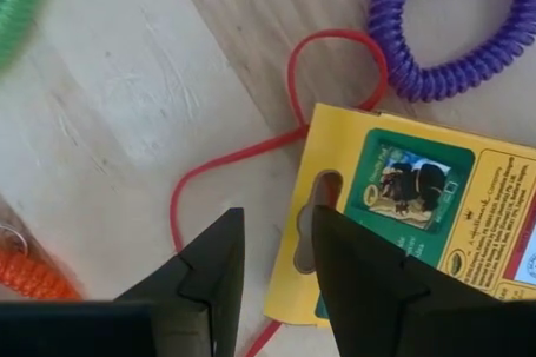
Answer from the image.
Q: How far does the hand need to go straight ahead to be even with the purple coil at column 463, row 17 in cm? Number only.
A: 2.8
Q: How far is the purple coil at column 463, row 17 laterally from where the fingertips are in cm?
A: 5.7 right
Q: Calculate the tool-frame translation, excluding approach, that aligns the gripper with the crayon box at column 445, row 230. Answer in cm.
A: 5.0 right, 0.5 down
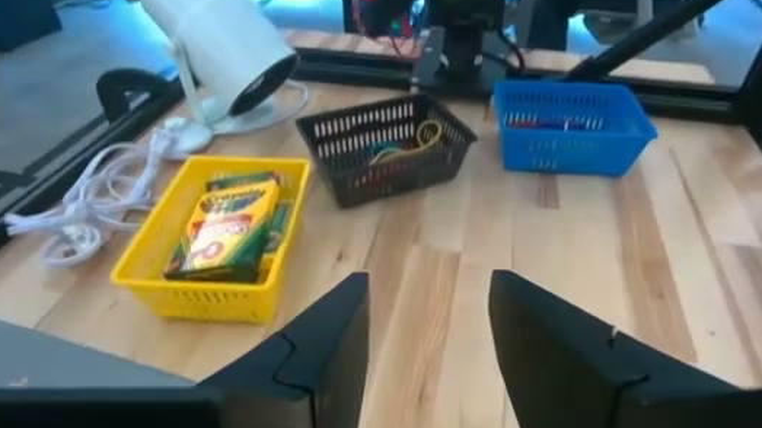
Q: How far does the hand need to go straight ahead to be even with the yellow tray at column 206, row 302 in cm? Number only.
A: 19.3
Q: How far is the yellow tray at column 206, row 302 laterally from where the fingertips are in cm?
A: 14.2 left
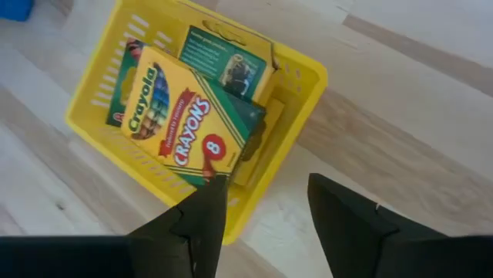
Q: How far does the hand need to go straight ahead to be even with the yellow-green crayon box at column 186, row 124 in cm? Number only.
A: 6.8
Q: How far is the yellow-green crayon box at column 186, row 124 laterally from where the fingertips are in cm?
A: 5.3 left
